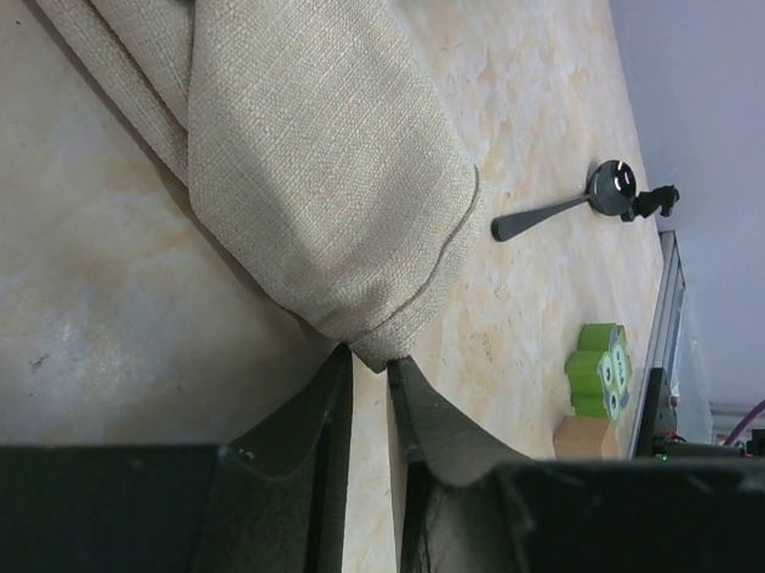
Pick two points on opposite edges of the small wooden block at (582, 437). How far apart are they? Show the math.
Actual span ≈ 3.0 cm
Edge pixels: (553, 438), (612, 436)
Apparent span = √((612 - 553)² + (438 - 436)²) = 59 px
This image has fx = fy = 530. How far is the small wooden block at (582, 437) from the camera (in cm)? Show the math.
Depth = focal length × actual span / apparent span = 530 × 3.0 / 59 = 26.9 cm
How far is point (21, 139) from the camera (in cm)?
9.3
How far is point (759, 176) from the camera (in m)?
0.53
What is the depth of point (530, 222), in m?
0.27
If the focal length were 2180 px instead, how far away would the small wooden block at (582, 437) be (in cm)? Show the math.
Depth = focal length × actual span / apparent span = 2180 × 3.0 / 59 = 110.8 cm
